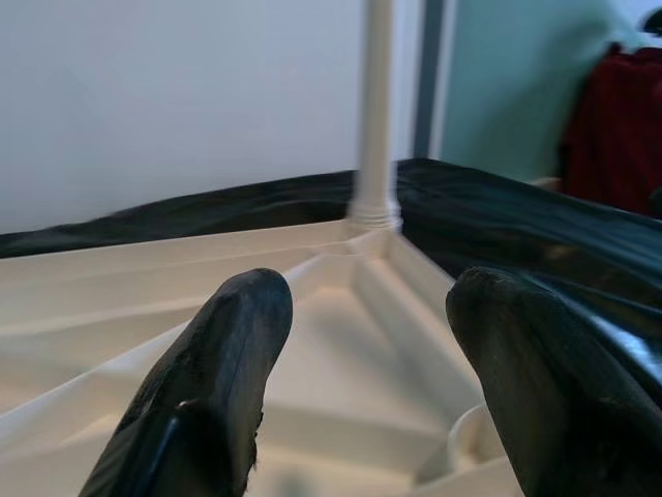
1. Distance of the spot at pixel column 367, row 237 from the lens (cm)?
36.6 centimetres.
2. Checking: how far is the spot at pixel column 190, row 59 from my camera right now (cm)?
51.5 centimetres.
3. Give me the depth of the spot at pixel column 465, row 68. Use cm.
81.3 centimetres.
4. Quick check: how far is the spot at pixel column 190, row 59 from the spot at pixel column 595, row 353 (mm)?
560 millimetres.
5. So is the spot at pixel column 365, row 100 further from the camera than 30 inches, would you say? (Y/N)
N.
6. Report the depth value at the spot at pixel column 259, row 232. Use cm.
37.4 centimetres.
